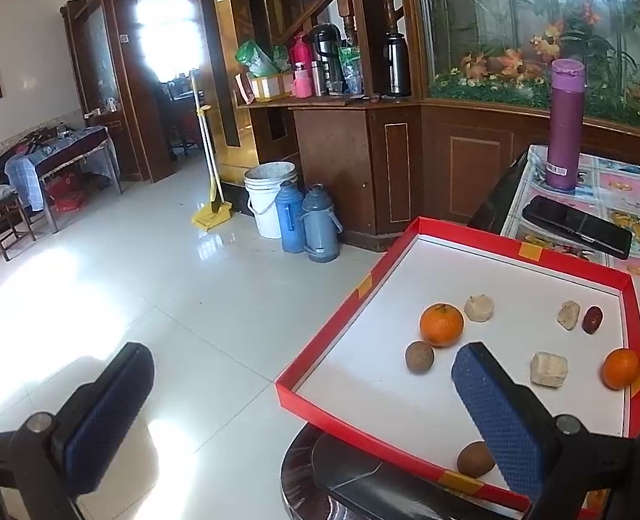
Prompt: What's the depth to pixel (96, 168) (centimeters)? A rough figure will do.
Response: Somewhere near 330 cm.

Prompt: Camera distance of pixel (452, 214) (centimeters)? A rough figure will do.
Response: It's roughly 163 cm from the lens.

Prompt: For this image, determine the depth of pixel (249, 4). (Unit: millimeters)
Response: The camera is 1700 mm from pixel (249, 4).

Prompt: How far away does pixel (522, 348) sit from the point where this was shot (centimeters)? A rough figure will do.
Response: I'd estimate 26 cm.

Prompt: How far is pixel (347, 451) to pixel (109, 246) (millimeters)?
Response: About 2560 mm apart.

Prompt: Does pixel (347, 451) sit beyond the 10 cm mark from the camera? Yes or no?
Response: Yes

